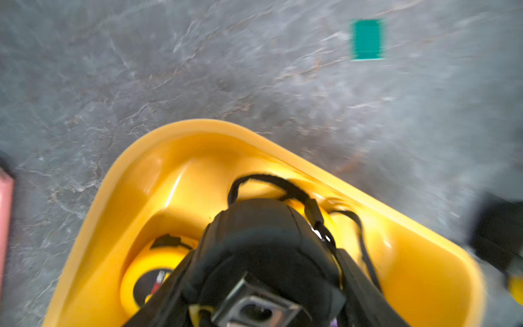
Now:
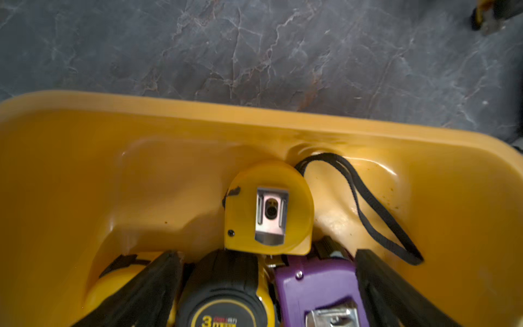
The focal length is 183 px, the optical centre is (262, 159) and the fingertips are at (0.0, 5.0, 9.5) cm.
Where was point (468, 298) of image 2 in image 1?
out of view
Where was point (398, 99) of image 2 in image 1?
[405, 190]
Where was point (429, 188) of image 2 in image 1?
[409, 263]
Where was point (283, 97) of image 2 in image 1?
[334, 158]
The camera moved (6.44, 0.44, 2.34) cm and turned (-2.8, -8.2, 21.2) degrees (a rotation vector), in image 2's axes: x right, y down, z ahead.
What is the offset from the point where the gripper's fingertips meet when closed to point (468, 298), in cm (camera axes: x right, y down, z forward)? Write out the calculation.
Match in image 1: out of view, so can't triangulate
Depth by eye ~ 10.1 cm
Right of the camera ~ 11.4 cm
Down from the camera ~ 7.2 cm
Offset = (right, down, depth) - fingertips = (11.4, 7.2, 10.1) - (0.0, 5.0, 9.5) = (11.4, 2.2, 0.6) cm
Between the fingers? no
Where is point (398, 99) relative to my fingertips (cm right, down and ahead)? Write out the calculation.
Match in image 1: (405, 190)
Lens distortion: small
With the camera's turn undone = (405, 190) rotated by (2.8, 8.2, -21.2) degrees = (453, 118)
Parallax in x = 453 - 398 = 55 px
Pixels from centre = 453 - 262 = 191 px
Depth = (focal length * move right - pixels from centre * move ahead) / parallax = (183 * 6.44 - 191 * 2.34) / 55 = (1178.52 - 446.94) / 55 = 731.58 / 55 = 13.3 cm
Right of the camera ~ 9.9 cm
Down from the camera ~ -4.1 cm
Offset = (right, down, depth) - fingertips = (9.9, -4.1, 13.3) - (0.0, 5.0, 9.5) = (9.9, -9.1, 3.8) cm
Between the fingers? no
